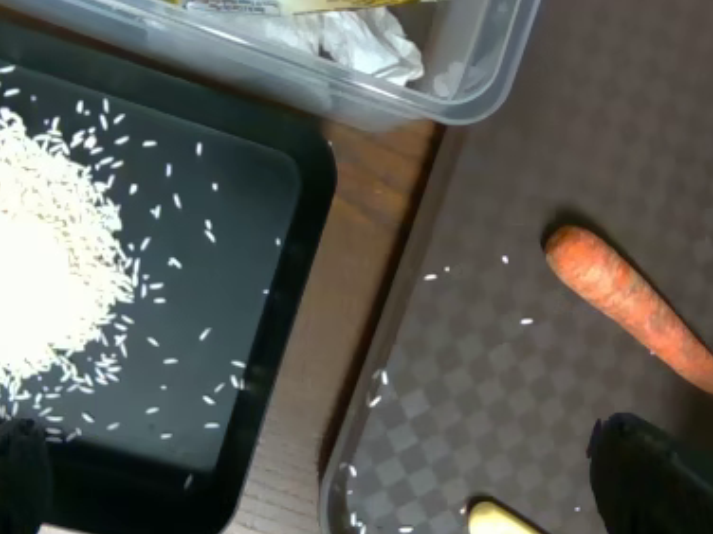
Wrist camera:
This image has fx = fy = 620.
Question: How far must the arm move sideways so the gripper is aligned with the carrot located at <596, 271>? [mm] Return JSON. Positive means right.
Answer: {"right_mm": 137}

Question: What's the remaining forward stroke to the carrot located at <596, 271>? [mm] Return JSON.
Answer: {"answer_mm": 192}

